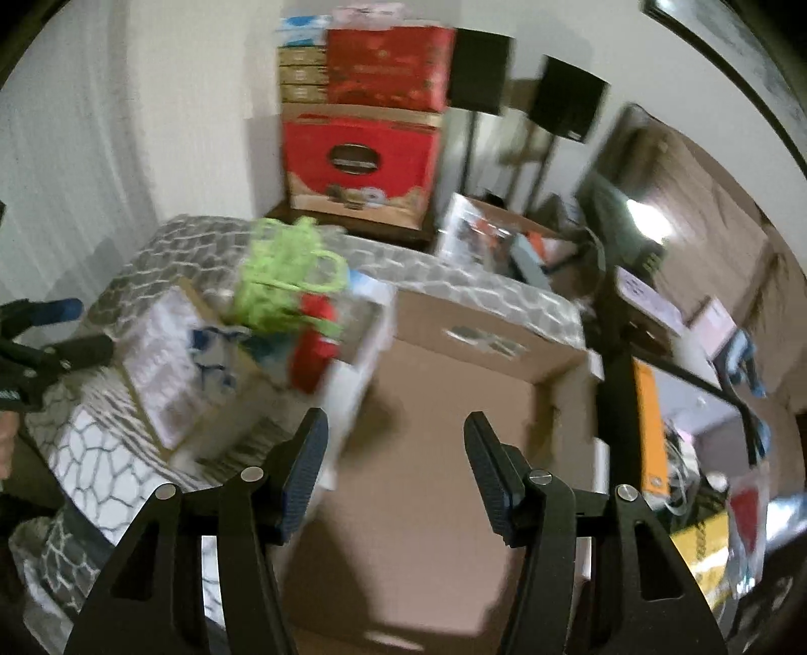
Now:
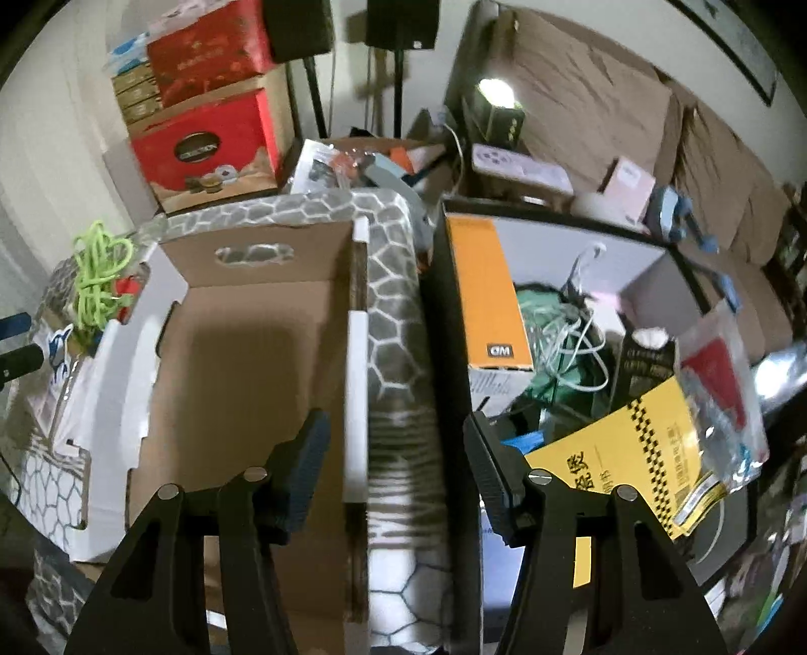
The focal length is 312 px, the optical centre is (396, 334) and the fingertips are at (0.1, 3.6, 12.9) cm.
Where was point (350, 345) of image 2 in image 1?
[598, 468]
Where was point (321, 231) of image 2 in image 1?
[561, 350]
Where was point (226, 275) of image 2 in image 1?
[443, 344]
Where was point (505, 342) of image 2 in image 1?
[658, 475]
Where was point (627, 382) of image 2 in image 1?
[696, 510]
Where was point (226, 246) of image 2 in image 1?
[465, 323]
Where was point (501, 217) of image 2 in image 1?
[658, 368]
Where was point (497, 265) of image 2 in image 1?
[655, 411]
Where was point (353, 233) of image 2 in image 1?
[587, 364]
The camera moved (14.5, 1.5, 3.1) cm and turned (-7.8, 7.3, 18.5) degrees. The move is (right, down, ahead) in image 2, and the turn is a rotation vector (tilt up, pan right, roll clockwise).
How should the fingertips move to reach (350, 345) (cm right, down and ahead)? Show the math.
Same point in image 1: (598, 468)
Lens distortion: too large to triangulate
Depth ~ 14.6 cm
Right of the camera = (x - centre x) * depth / focal length = (350 - 396) * 14.6 / 312 = -2.2 cm
Down from the camera = (y - centre y) * depth / focal length = (345 - 334) * 14.6 / 312 = 0.5 cm
From the fingertips = (right, down, depth) - fingertips = (-2.2, 0.5, 14.6) - (0.1, 3.6, 12.9) = (-2.3, -3.1, 1.7) cm
Between the fingers? no
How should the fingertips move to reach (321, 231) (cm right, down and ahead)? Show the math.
Same point in image 1: (561, 350)
Lens distortion: too large to triangulate
Depth ~ 20.5 cm
Right of the camera ~ -5.2 cm
Down from the camera ~ -7.2 cm
From the fingertips = (right, down, depth) - fingertips = (-5.2, -7.2, 20.5) - (0.1, 3.6, 12.9) = (-5.3, -10.8, 7.6) cm
Between the fingers? no
